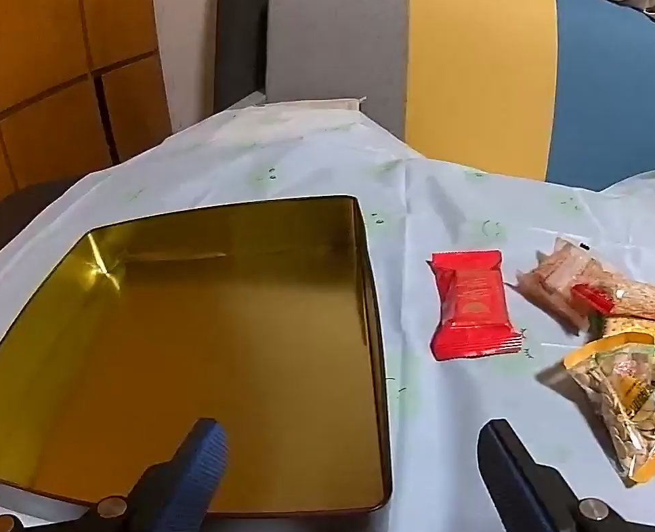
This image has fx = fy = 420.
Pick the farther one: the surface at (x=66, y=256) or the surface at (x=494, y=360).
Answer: The surface at (x=66, y=256)
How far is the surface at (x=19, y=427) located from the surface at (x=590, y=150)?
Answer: 47.1 inches
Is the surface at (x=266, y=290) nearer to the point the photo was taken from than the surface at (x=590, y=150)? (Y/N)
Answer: Y
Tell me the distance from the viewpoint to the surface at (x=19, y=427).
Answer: 9.2 inches
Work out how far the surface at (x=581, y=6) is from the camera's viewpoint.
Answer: 30.2 inches
